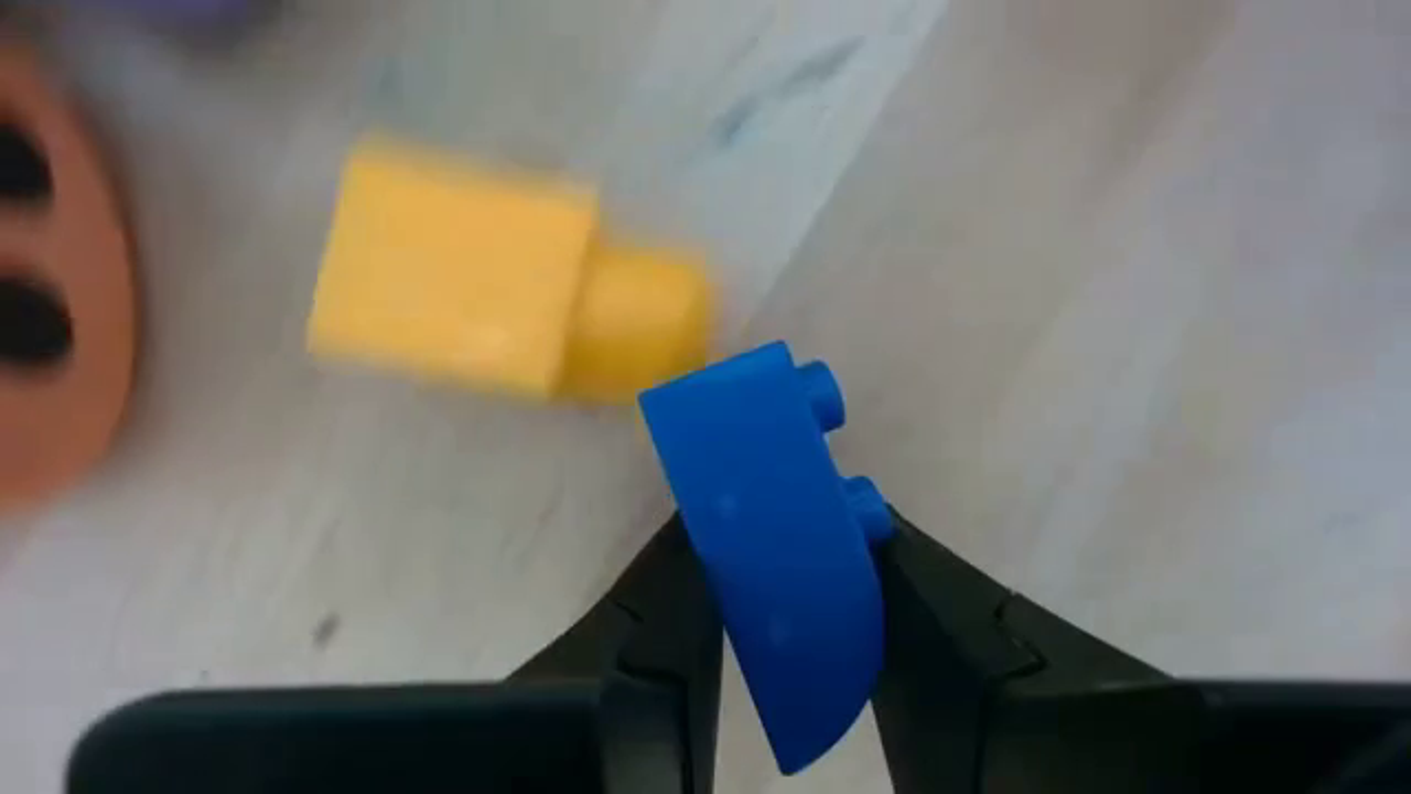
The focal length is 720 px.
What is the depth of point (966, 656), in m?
0.063
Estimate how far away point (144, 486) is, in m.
0.133
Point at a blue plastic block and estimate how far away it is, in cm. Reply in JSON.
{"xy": [785, 519], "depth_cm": 8.5}
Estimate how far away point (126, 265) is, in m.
0.126
